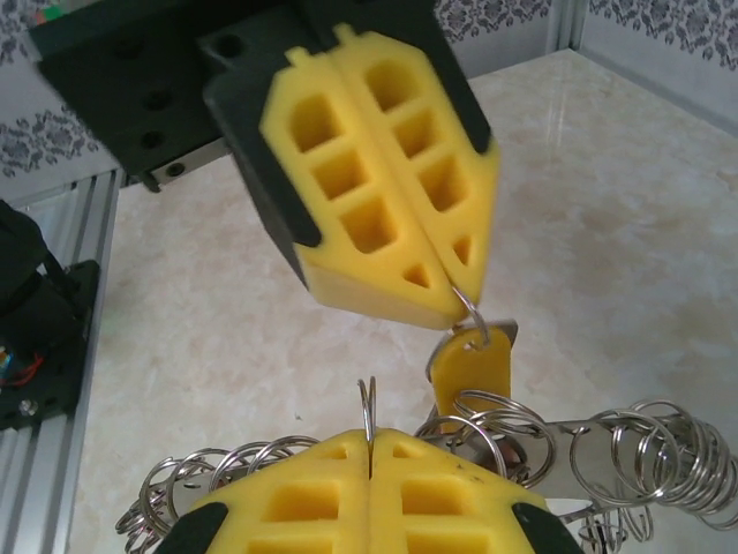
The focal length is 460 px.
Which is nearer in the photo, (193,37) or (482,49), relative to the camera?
(193,37)

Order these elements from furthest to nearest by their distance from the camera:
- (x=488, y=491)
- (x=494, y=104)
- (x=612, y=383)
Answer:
(x=494, y=104), (x=612, y=383), (x=488, y=491)

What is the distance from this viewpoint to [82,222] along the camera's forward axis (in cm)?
59.4

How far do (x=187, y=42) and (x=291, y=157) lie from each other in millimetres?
37

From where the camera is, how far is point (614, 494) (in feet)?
0.39

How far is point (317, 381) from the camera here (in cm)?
37.1

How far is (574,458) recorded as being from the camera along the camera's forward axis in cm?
11.9

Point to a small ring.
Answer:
(469, 306)

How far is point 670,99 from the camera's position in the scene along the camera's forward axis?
570 mm

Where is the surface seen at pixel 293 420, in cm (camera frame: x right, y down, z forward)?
(-5.9, 10.7, 35.1)

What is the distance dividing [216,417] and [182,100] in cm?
30.7

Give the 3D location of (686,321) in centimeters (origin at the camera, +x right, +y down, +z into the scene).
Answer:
(24.9, 3.1, 35.2)

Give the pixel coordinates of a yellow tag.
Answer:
(471, 373)

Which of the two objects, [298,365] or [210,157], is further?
[298,365]

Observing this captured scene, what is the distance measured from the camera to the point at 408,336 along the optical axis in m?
0.39

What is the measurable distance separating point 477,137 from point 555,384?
0.28 m

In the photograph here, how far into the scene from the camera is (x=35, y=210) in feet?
2.08

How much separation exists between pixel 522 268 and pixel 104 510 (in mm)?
390

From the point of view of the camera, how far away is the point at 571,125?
0.56m
